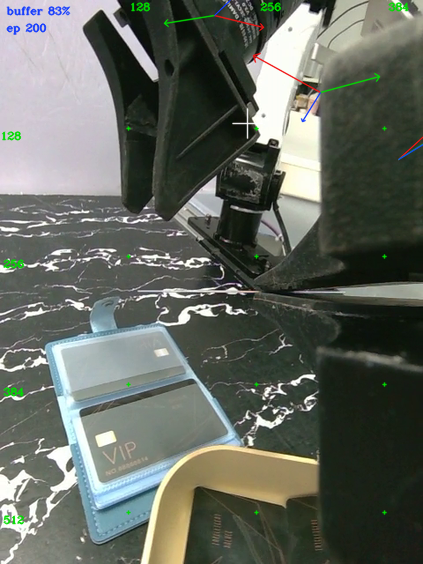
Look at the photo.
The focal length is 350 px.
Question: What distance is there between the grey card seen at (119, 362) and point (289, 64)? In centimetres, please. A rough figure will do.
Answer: It comes to 43 cm.

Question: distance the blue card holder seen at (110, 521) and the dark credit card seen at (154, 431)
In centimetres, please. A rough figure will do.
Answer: About 5 cm, straight-line.

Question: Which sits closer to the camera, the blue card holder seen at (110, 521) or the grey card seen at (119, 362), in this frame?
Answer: Pretty sure it's the blue card holder.

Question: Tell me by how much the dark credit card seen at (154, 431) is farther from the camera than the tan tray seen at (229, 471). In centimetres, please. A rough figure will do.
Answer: Depth difference is 3 cm.

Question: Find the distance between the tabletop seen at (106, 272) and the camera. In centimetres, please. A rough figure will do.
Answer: Maybe 40 cm.

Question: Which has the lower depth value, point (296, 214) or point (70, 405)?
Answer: Point (70, 405) sits closer.

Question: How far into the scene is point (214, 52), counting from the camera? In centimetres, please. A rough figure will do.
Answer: It's about 19 cm away.

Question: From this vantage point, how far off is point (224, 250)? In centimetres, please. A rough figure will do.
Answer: Depth: 49 cm.

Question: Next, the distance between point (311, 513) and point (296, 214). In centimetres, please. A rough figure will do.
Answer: Around 65 cm, point to point.

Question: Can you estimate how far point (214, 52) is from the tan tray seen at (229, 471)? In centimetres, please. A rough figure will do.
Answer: roughly 23 cm

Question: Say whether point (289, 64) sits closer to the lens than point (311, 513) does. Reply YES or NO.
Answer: NO

